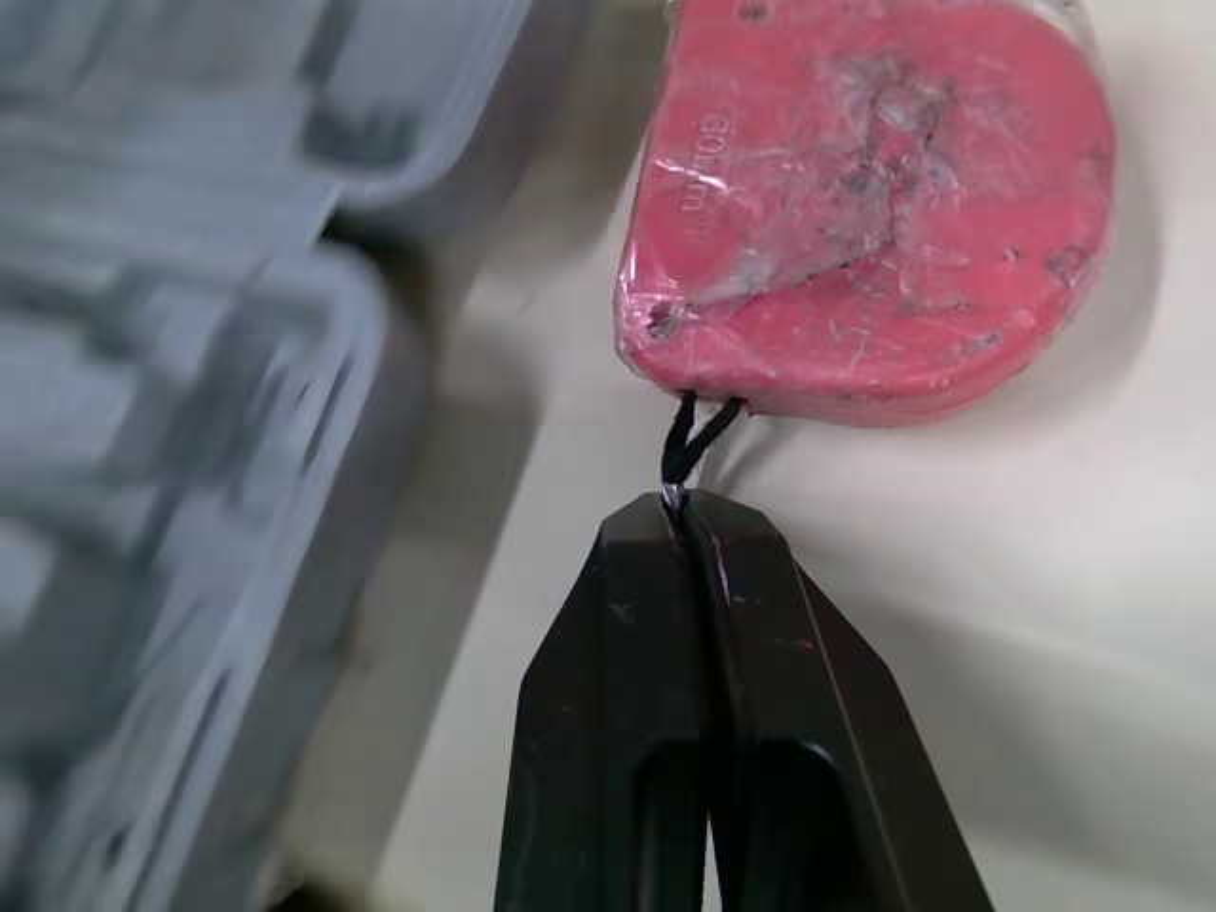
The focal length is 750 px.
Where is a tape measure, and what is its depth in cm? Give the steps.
Location: (874, 228)
Edge pixels: (638, 177), (1108, 234)
Apparent size = √((1108 − 638)² + (234 − 177)²) = 473 px
Physical size ≈ 5.5 cm
Distance from the camera = focal length × physical size ÷ apparent size = 750 × 5.5 ÷ 473 = 8.7 cm
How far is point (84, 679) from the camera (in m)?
0.113
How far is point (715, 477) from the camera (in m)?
0.102
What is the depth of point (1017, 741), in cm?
8.7
